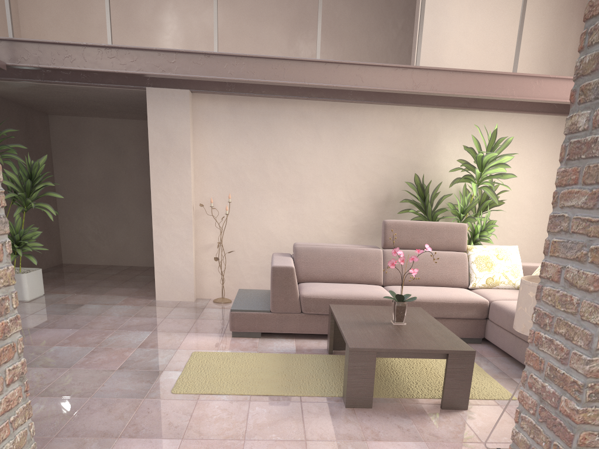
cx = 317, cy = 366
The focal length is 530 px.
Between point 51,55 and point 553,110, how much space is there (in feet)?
15.6

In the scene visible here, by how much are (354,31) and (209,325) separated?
15.2ft

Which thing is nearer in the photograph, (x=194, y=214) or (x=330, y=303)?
(x=330, y=303)

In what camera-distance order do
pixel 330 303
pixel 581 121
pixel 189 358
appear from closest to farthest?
pixel 581 121 → pixel 189 358 → pixel 330 303

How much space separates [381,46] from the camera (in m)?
6.78

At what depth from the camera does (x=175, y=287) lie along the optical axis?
5.56 m

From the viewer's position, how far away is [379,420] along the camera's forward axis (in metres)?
2.81

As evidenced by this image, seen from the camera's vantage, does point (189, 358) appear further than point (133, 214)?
No

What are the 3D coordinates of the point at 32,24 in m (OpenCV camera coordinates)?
(-3.47, -4.16, 6.45)

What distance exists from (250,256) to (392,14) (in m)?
3.79

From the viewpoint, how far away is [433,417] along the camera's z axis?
9.45 ft

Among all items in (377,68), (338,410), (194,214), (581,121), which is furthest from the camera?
(194,214)

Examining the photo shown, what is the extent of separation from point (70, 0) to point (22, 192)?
3073 mm

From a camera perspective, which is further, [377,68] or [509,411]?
[377,68]

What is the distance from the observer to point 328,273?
15.4ft

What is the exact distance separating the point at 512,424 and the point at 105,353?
271 cm

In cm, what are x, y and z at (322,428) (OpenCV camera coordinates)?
(2, 32, 267)

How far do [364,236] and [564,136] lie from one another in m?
2.31

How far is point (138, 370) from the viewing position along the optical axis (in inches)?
134

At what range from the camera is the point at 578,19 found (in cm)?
530

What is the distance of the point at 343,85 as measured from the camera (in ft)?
15.0

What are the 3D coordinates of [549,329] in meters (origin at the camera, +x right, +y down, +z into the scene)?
(0.78, -0.12, 1.78)

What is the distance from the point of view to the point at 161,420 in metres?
2.68
